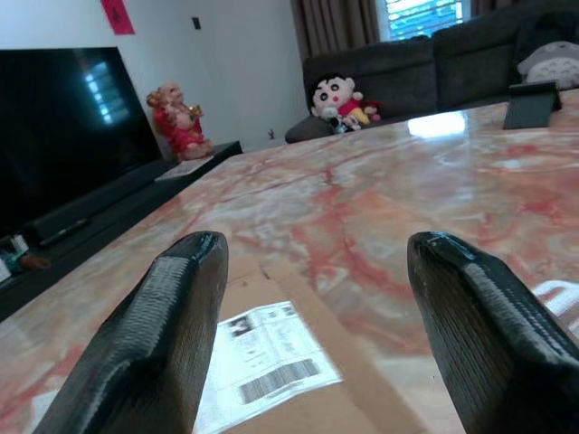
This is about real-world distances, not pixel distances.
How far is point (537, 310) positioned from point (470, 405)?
0.025 metres

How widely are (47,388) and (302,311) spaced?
226 millimetres

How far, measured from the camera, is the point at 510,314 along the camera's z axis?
0.202 feet

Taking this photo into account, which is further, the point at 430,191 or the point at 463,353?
the point at 430,191

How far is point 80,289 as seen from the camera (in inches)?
18.93

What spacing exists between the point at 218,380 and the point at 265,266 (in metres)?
0.159

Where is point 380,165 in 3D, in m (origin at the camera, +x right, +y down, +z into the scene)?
(0.147, -0.081, 0.604)

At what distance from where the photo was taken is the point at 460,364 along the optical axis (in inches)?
2.97

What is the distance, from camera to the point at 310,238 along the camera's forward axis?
0.431m

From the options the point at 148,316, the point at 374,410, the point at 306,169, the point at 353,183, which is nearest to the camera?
the point at 148,316

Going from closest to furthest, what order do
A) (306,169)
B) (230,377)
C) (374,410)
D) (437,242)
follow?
(437,242) < (374,410) < (230,377) < (306,169)

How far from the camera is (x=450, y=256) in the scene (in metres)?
0.080

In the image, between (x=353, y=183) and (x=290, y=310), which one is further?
(x=353, y=183)

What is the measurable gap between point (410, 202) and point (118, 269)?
1.302 ft

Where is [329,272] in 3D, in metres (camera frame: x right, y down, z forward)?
(0.037, 0.055, 0.354)

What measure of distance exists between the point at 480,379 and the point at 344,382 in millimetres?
175

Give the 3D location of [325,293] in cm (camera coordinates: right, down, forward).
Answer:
(3.0, 6.9, 32.5)

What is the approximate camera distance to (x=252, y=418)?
0.212 meters

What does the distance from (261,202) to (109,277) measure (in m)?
0.244

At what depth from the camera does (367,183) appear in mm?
544

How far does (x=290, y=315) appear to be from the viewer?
296 mm

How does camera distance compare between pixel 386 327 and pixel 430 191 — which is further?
pixel 430 191

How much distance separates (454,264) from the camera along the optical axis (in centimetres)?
7.7
